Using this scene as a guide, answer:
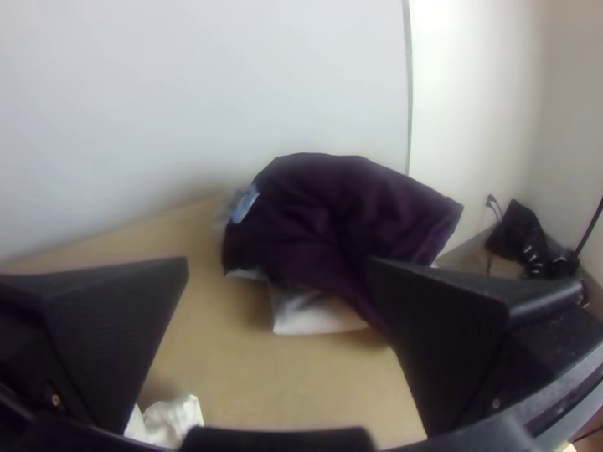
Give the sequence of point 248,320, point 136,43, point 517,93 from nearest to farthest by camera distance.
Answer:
point 248,320
point 136,43
point 517,93

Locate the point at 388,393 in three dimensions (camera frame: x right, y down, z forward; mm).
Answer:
(88, 168, 241)

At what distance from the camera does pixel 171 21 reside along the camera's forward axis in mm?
401

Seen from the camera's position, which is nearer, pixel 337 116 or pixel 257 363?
pixel 257 363

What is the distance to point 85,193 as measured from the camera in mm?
539

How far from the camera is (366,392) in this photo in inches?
9.72

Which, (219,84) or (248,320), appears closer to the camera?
(248,320)

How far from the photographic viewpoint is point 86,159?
49.5 cm

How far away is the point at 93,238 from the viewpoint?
477 millimetres

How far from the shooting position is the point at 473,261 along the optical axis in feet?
4.334

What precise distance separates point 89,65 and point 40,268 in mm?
438

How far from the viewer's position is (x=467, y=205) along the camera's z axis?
43.95 inches

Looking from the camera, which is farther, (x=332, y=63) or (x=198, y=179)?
(x=198, y=179)

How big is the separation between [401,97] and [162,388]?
0.800 metres

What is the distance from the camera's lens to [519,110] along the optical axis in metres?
0.898

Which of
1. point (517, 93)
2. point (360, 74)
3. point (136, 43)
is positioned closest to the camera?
point (136, 43)

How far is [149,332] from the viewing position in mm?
72

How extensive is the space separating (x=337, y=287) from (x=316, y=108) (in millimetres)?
497

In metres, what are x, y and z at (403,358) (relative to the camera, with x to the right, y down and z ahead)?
(0.034, 0.045, 0.084)

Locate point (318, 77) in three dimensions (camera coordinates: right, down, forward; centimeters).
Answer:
(4.3, -33.0, 58.2)

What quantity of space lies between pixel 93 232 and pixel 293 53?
0.656 metres

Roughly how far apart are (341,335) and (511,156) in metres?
1.277

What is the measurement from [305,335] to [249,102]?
0.478 m
